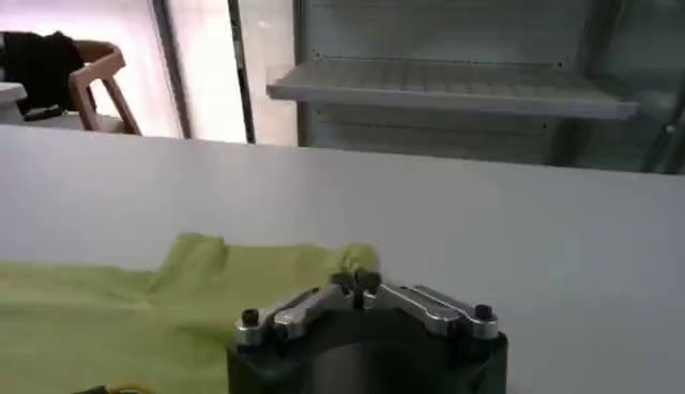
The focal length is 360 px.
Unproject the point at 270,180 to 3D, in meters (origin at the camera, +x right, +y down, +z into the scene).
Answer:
(-0.076, -0.023, 0.353)

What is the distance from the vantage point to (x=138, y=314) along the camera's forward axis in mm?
206

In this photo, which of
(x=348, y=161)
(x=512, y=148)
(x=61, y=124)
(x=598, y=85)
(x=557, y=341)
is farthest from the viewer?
(x=61, y=124)

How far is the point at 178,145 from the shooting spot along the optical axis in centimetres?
43.3

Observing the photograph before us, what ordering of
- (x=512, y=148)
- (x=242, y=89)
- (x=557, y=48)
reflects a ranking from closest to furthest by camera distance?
(x=242, y=89), (x=557, y=48), (x=512, y=148)

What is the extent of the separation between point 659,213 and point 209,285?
0.374 m

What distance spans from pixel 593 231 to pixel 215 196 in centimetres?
32.3

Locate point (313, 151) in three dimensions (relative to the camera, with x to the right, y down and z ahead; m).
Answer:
(-0.039, -0.061, 0.414)

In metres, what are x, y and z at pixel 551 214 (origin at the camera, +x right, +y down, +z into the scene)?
(0.177, 0.009, 0.304)

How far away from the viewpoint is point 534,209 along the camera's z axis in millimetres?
310

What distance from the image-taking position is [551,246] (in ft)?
0.871

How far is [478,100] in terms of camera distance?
0.871 metres

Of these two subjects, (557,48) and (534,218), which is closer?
(534,218)

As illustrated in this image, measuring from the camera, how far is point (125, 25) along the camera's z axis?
1.597 meters

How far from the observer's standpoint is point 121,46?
165.2cm

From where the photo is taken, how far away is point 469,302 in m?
0.218

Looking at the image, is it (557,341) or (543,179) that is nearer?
(557,341)

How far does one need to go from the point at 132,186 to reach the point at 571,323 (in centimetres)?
37.5

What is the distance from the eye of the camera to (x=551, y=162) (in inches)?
49.14

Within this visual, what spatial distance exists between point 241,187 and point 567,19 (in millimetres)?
1183

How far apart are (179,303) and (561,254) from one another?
264mm

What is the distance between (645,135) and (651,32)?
1.389 ft

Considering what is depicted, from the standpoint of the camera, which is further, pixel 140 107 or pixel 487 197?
pixel 140 107
